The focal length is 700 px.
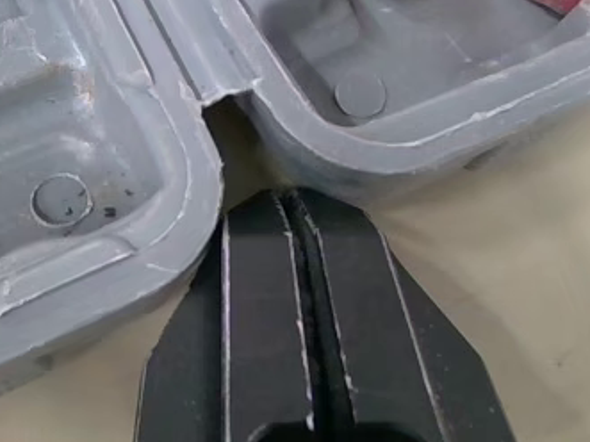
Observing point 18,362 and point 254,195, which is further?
point 254,195

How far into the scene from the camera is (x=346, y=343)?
0.217 feet

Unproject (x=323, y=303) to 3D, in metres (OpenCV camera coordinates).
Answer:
(0.003, 0.008, 0.074)

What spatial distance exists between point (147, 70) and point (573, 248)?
2.63 inches

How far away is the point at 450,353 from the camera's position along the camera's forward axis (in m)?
0.07

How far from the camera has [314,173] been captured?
3.52 inches

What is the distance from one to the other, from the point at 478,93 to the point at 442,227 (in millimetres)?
20

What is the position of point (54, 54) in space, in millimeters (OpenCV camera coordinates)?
(-34, -24, 95)

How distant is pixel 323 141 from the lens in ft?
0.28

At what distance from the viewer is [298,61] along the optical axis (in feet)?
0.35

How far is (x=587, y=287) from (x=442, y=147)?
1.36 inches

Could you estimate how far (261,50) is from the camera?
0.09 metres

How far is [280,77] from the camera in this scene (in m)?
0.09

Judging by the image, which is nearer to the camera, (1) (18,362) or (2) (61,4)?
(1) (18,362)

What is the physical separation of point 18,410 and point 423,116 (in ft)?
0.21

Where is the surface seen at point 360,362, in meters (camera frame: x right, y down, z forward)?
(0.006, 0.013, 0.064)

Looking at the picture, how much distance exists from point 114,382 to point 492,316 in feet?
0.17

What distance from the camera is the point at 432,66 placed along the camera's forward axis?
111 millimetres

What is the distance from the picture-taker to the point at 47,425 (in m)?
0.09

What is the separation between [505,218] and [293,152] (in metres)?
0.04

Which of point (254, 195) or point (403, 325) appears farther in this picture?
point (254, 195)
